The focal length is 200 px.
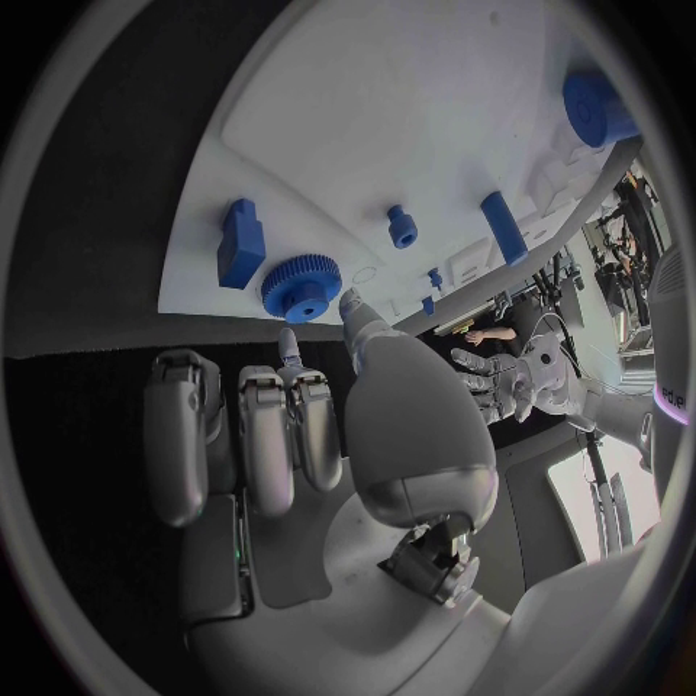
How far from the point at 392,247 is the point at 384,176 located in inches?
2.08

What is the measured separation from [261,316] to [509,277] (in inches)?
23.88

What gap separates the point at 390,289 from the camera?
0.22 m

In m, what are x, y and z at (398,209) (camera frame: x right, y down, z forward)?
(0.026, -0.053, 0.082)

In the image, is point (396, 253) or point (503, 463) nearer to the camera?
point (396, 253)

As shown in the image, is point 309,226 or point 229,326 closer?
point 309,226

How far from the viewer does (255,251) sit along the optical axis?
0.208 feet

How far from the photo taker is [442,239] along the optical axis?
125 millimetres

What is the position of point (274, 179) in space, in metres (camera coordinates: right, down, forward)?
(-0.028, -0.054, 0.065)

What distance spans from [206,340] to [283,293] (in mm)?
109

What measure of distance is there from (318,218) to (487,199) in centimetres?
10.4

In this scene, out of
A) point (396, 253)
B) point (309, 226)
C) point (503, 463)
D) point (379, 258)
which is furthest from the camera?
point (503, 463)

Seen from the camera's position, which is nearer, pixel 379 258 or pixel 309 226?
pixel 309 226

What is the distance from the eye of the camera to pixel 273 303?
0.13 metres

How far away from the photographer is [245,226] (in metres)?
0.06

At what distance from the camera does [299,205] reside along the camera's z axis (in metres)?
0.08

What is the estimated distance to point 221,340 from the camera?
179 millimetres

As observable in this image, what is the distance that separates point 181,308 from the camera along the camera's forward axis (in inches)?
4.11

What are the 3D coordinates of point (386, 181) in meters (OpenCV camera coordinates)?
(0.018, -0.055, 0.069)

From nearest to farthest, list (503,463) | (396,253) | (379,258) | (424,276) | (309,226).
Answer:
(309,226)
(396,253)
(379,258)
(424,276)
(503,463)

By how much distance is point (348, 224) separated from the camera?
0.280ft

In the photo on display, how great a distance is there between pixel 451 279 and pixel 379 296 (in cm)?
12.4
